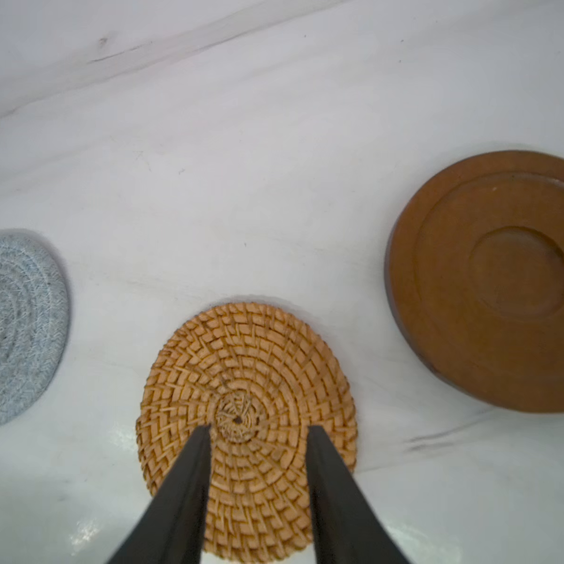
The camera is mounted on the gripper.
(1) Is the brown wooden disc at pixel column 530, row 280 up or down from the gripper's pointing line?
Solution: Move up.
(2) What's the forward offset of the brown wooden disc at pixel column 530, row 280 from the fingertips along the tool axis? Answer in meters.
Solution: 0.064 meters in the pointing direction.
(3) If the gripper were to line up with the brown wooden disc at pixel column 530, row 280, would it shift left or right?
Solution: Confirmed: right.
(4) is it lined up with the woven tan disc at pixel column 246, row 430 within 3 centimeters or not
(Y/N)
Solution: N
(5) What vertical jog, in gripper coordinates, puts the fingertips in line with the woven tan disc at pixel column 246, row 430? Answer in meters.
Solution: You'd move 0.041 meters down.
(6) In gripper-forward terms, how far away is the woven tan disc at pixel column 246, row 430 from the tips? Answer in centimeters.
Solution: 3.9 centimeters in the pointing direction.
